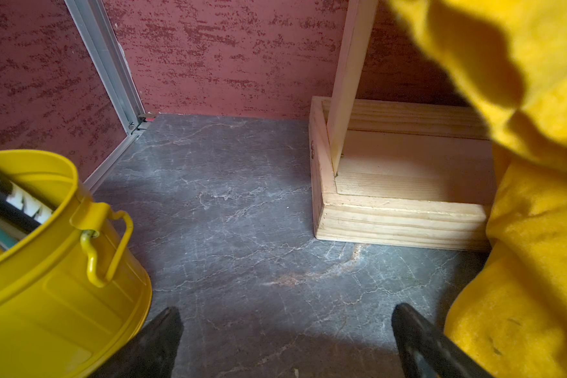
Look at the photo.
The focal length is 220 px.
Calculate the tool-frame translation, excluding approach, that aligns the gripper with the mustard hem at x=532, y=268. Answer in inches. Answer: Go 6.5 inches right and 0.8 inches down.
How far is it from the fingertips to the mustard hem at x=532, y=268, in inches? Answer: That's about 6.8 inches.
